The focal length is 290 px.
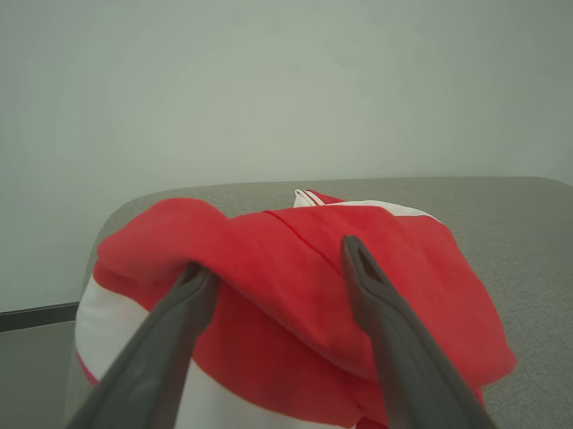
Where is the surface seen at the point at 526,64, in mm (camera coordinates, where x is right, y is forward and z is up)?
(418, 502, 262)

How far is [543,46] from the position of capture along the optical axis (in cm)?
48.9

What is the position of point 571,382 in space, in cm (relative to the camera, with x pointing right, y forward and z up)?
(21.1, 19.3, -12.4)

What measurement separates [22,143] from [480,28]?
660 millimetres

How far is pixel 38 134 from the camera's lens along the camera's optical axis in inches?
14.83

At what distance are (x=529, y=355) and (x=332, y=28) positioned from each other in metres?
0.418

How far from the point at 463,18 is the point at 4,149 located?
650 millimetres

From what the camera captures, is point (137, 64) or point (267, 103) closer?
point (137, 64)

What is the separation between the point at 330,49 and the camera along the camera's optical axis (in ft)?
1.345

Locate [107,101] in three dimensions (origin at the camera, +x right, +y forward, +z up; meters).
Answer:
(-0.222, 0.377, 0.140)

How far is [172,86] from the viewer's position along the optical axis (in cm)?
38.7

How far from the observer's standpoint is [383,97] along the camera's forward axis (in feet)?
1.548

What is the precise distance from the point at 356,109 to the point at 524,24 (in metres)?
0.301

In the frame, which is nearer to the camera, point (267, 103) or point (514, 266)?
point (514, 266)

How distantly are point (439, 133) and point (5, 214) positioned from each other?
71.7 cm

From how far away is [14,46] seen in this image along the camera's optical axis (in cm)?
32.1

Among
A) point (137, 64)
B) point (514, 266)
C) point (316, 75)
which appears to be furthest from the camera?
point (316, 75)

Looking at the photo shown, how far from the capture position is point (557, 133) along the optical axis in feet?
2.053

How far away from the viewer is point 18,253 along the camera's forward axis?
18.26 inches

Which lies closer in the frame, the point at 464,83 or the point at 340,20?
the point at 340,20

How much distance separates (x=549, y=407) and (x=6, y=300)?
0.752m

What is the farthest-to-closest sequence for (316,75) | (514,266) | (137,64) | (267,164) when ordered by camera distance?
(267,164) > (316,75) > (137,64) > (514,266)

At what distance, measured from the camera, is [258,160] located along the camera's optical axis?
0.481 m
